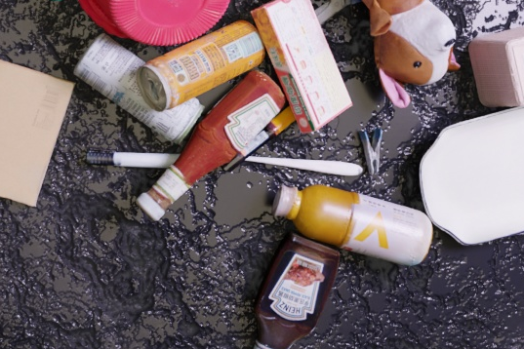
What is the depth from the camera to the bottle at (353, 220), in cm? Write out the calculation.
Edges: (275, 199), (432, 241)
True span parallel to the image plane ≈ 19.3 cm
Apparent span = √((432 - 275)² + (241 - 199)²) = 163 px
Focal length ≈ 900 px
Depth = focal length · true span / apparent span = 900 · 19.3 / 163 = 106.6 cm
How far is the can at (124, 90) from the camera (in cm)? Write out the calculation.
Edges: (85, 50), (192, 128)
True span parallel to the image plane ≈ 15.1 cm
Apparent span = √((192 - 85)² + (128 - 50)²) = 132 px
Depth = focal length · true span / apparent span = 900 · 15.1 / 132 = 103.0 cm
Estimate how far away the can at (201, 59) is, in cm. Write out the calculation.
Edges: (141, 93), (260, 38)
True span parallel to the image plane ≈ 14.8 cm
Apparent span = √((260 - 141)² + (93 - 38)²) = 131 px
Depth = focal length · true span / apparent span = 900 · 14.8 / 131 = 101.7 cm
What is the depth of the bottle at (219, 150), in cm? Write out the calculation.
Edges: (144, 213), (275, 82)
True span parallel to the image plane ≈ 21.2 cm
Apparent span = √((275 - 144)² + (213 - 82)²) = 185 px
Depth = focal length · true span / apparent span = 900 · 21.2 / 185 = 103.1 cm
